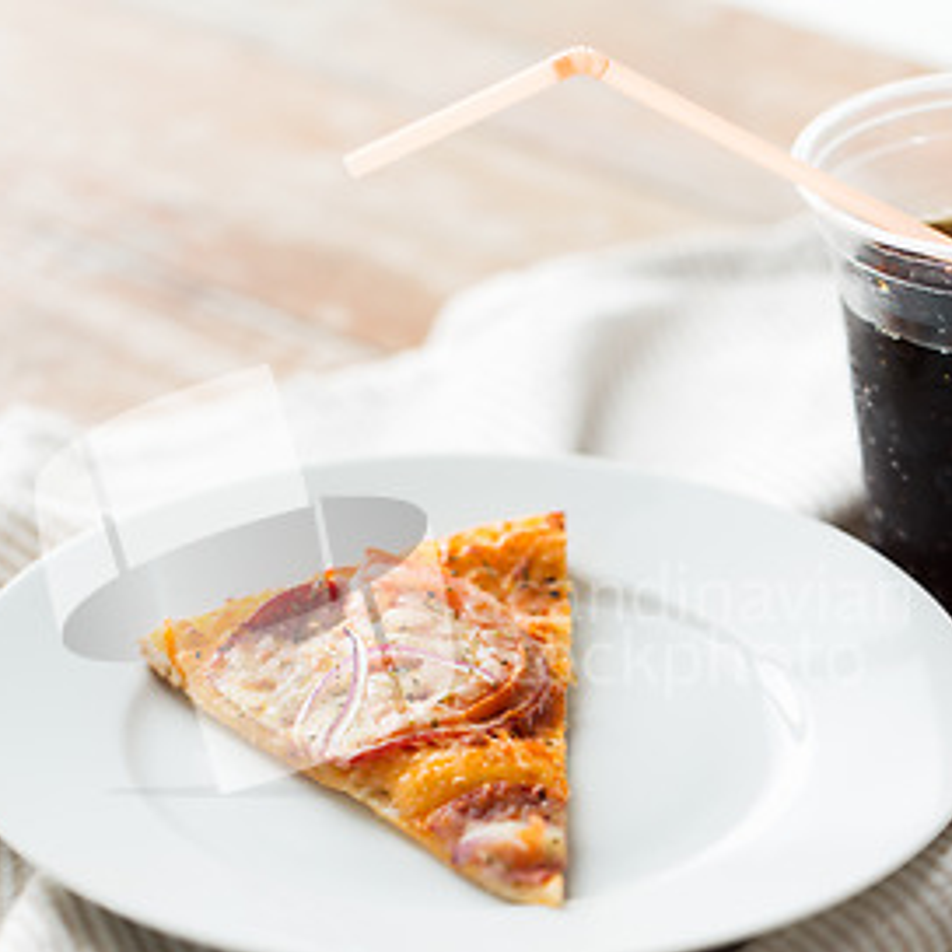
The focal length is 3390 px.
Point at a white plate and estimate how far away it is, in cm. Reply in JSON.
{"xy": [666, 743], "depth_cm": 74.9}
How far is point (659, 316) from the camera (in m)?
0.977
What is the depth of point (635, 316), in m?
0.970
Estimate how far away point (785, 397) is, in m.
0.935
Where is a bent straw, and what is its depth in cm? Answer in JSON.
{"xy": [652, 103], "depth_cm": 75.9}
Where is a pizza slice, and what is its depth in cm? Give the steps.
Pixel: (411, 694)
Opposite edges: (169, 621), (565, 754)
Span in pixels = √((565 − 169)² + (754 − 621)²) = 418 px
Actual span ≈ 9.3 cm
Depth = focal length × actual span / span in pixels = 3390 × 9.3 / 418 = 75.4 cm
